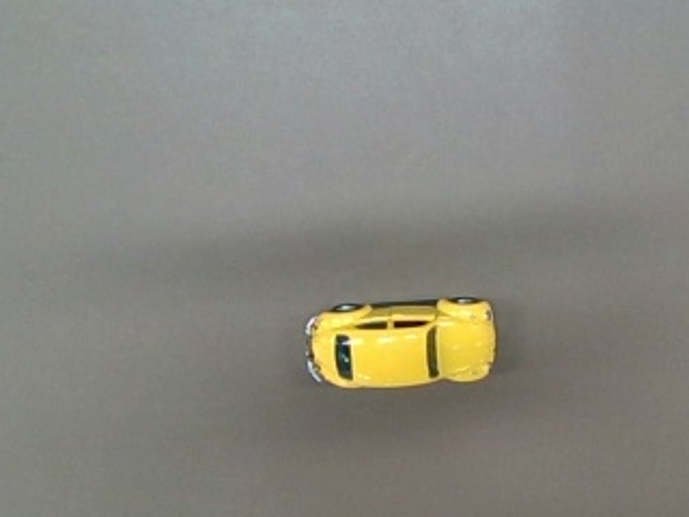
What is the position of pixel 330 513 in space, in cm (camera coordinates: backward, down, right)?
(-52.3, 15.9, -0.8)

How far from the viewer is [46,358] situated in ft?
1.684

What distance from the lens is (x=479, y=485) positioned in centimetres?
51.2

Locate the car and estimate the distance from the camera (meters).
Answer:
(403, 347), 0.461 meters

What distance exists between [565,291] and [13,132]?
0.326 meters

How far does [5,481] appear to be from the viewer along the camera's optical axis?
0.531 m

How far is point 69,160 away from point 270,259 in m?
0.124

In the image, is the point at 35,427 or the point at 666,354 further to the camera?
the point at 35,427

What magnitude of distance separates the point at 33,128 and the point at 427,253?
0.231 m

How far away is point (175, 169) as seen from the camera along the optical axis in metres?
0.485

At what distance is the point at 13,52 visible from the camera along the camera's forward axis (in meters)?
0.477

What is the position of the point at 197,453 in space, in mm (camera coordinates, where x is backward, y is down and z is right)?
(-520, 119, -88)

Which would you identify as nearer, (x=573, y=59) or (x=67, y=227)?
(x=573, y=59)

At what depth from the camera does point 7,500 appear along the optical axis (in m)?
0.534

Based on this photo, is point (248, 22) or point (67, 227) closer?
point (248, 22)

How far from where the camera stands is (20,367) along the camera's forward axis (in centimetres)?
51.5

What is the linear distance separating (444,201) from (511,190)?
0.039m

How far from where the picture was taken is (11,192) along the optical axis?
1.619 feet
